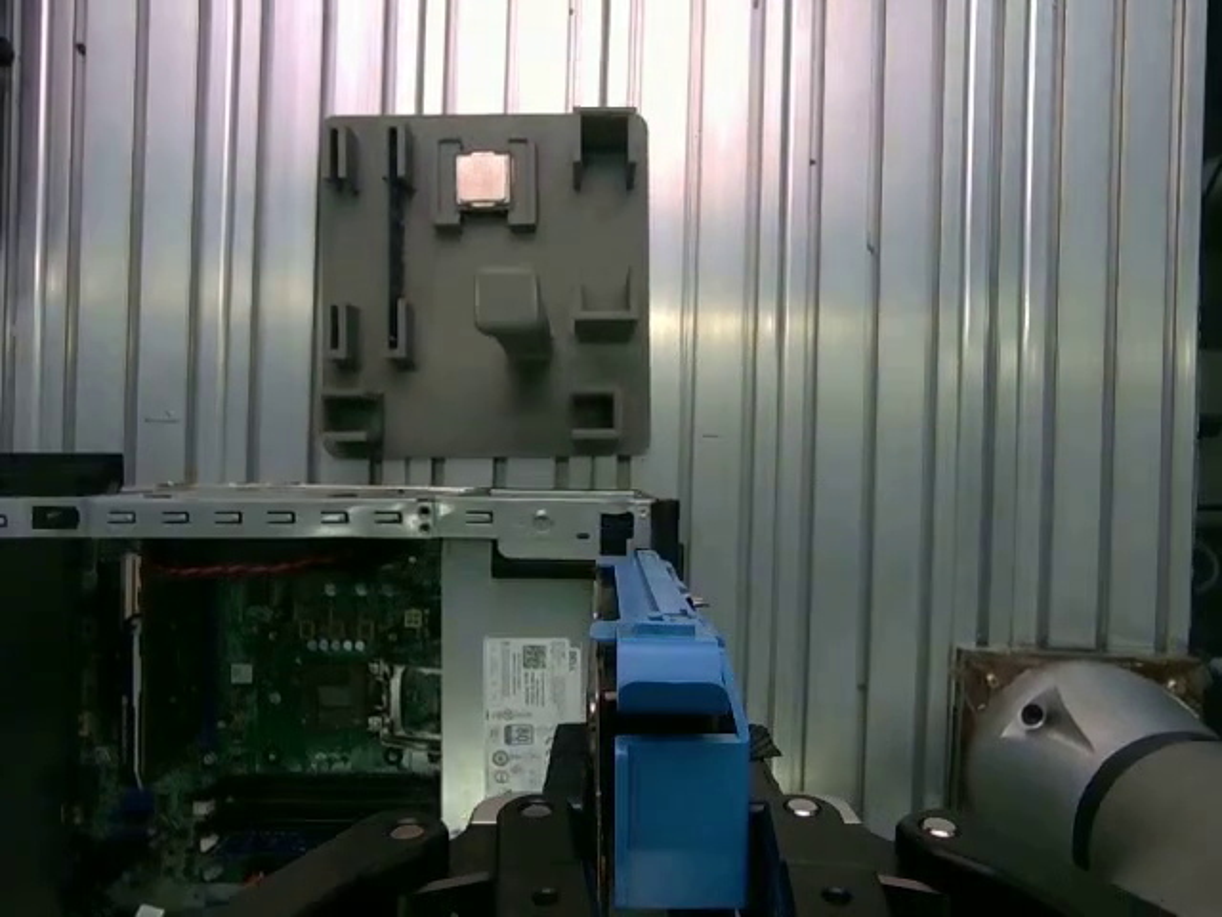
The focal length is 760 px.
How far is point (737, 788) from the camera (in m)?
0.117
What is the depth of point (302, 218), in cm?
48.8
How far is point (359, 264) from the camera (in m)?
0.481
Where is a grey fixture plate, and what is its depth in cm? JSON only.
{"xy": [485, 237], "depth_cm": 48.2}
